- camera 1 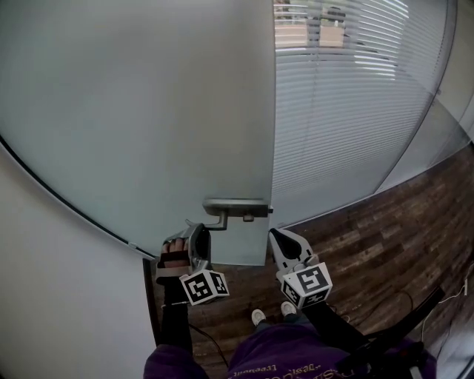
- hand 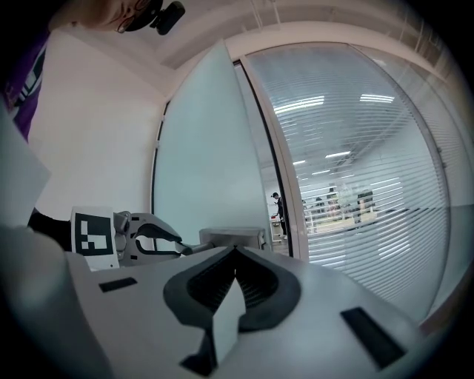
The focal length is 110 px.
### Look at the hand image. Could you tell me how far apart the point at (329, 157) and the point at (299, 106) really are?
The 3D distance between the point at (329, 157) and the point at (299, 106) comes to 27.8 cm.

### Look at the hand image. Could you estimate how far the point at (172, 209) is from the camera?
The point at (172, 209) is at a depth of 62.6 cm.

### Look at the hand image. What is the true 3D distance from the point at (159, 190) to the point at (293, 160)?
Between the point at (159, 190) and the point at (293, 160), the distance is 85.4 cm.

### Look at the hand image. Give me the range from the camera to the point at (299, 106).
From the lens, the point at (299, 106) is about 40.7 cm away.

